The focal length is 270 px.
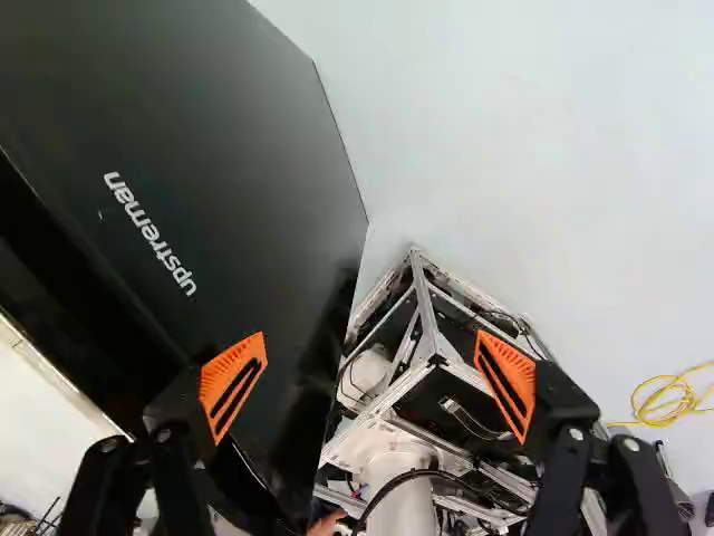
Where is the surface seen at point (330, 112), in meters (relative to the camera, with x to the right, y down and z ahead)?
(-0.104, -0.461, 0.730)

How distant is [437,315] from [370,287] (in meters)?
0.389

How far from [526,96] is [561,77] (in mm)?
93

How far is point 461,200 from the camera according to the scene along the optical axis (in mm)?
840

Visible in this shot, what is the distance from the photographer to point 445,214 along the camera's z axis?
0.862 meters

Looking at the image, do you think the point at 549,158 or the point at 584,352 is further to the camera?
the point at 584,352

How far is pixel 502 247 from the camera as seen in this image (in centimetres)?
90.0

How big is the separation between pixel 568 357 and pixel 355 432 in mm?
1040

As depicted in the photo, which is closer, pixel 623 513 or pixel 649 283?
pixel 623 513

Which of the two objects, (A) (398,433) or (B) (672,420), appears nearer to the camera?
(A) (398,433)

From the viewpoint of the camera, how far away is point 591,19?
62.1 cm

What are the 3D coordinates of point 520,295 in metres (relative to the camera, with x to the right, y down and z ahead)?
(0.558, 0.057, 0.979)

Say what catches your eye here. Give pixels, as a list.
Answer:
- black door [211,166]
- yellow cable [665,398]

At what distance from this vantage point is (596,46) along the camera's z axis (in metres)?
0.645

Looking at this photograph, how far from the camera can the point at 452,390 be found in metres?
0.500

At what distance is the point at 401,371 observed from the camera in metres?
0.504

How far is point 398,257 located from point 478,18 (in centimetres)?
65.8

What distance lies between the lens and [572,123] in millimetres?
729
